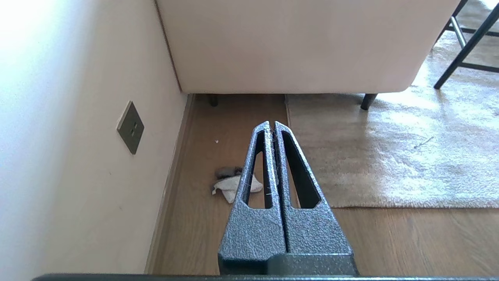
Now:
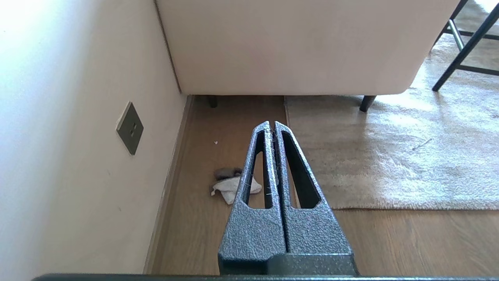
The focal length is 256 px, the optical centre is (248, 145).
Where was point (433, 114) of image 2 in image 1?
[435, 112]
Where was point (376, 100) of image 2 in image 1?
[377, 98]
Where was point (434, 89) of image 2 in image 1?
[436, 86]
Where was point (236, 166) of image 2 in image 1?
[236, 165]
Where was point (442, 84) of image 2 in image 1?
[444, 82]
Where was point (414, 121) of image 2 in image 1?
[416, 119]
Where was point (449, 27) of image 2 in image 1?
[451, 24]
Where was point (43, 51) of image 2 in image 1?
[43, 51]
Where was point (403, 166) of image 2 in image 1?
[404, 164]
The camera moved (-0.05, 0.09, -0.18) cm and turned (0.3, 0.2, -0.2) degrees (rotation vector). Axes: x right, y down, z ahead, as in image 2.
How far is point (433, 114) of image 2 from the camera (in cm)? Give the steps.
Match in image 1: (435, 112)
Lens distortion: small
With the camera's turn undone = (435, 112) rotated by (-0.3, -0.2, 0.2) degrees = (434, 114)
Parallax in x = 434 - 433 = 1 px, too small to triangulate
Estimated depth: about 108.3 cm
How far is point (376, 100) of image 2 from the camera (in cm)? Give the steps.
Match in image 1: (377, 98)
Lens distortion: small
With the camera's turn undone = (377, 98) rotated by (-0.3, -0.2, 0.2) degrees = (376, 100)
Parallax in x = 376 - 376 = 0 px, too small to triangulate
Estimated depth: about 113.7 cm
